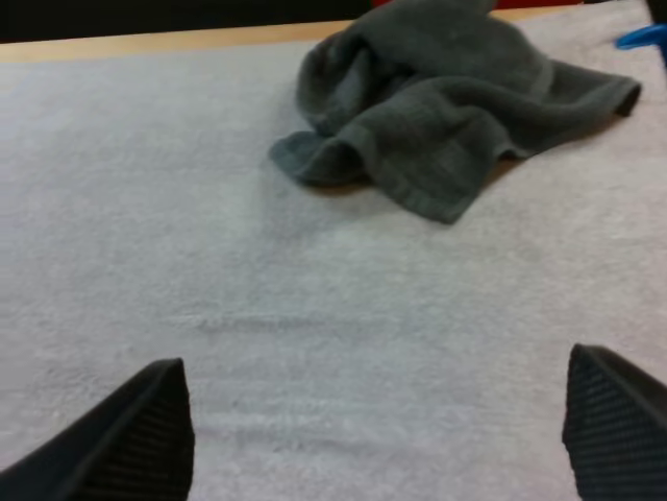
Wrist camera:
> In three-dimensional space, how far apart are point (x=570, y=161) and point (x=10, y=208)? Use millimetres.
496 millimetres
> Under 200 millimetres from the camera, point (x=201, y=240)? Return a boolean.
false
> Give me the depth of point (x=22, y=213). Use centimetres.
58.5 centimetres
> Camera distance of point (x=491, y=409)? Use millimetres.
385 millimetres
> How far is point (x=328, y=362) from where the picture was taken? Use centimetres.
42.6 centimetres
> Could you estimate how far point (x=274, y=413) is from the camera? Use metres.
0.408 metres
